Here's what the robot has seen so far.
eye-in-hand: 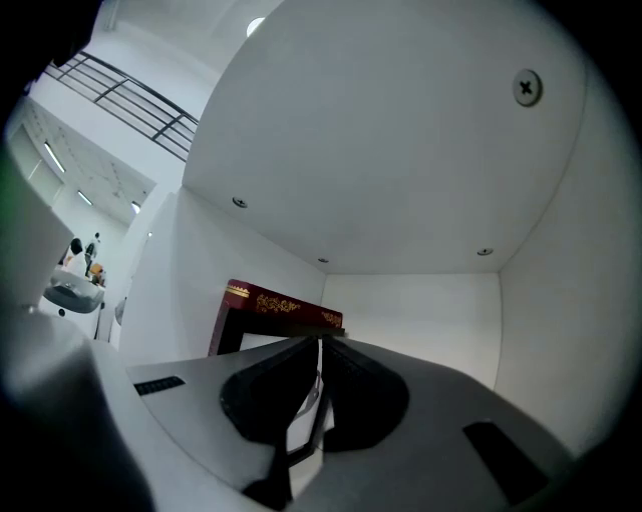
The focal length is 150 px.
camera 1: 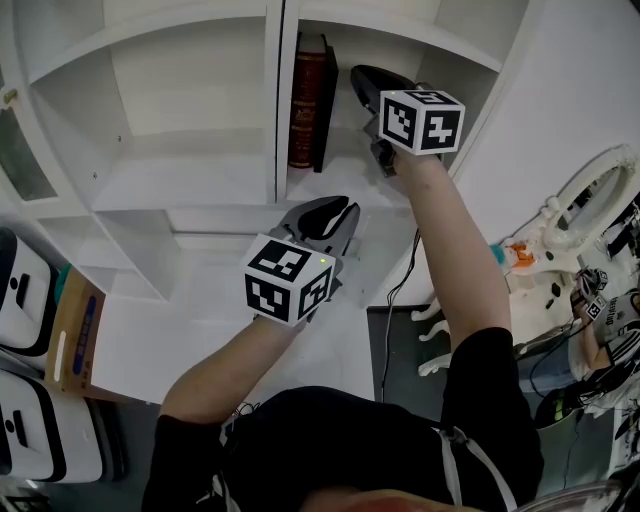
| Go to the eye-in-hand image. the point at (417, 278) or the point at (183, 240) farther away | The point at (417, 278). |
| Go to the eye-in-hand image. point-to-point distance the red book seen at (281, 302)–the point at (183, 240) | 108 millimeters. |
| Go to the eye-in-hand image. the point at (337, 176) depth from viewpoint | 79 millimeters. |
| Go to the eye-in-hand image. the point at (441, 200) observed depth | 72 millimeters. |
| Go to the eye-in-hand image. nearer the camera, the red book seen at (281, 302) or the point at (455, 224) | The point at (455, 224). |
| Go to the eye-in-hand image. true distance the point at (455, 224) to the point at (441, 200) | 28 millimeters. |
